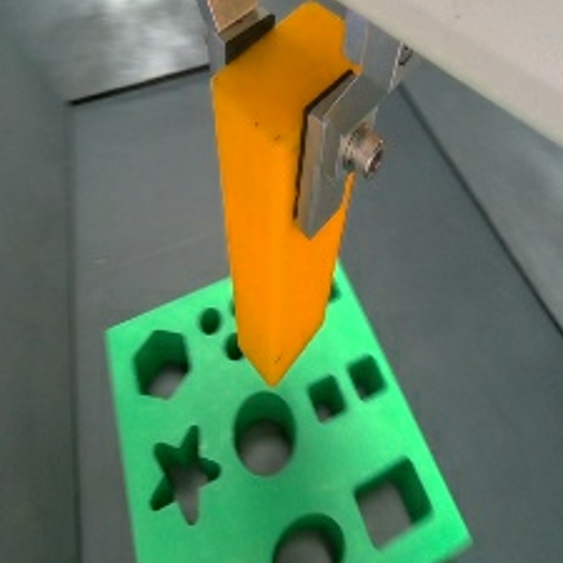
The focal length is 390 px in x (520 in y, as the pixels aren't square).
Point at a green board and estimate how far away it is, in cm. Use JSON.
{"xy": [359, 479], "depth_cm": 30.2}
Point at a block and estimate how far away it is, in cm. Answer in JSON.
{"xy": [281, 278], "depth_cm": 16.1}
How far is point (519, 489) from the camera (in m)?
0.342
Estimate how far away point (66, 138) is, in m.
0.552
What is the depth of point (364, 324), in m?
0.364
